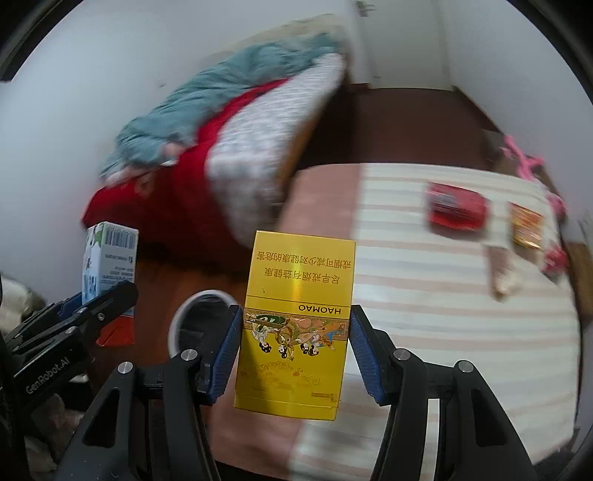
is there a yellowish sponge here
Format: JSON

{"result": false}

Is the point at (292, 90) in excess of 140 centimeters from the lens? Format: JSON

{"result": false}

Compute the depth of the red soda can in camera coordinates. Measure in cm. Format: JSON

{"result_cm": 27.6}

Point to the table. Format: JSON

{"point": [444, 295]}

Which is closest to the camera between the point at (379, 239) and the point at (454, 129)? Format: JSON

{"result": "point at (379, 239)"}

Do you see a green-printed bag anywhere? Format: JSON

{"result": false}

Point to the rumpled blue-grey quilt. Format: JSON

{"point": [229, 88]}

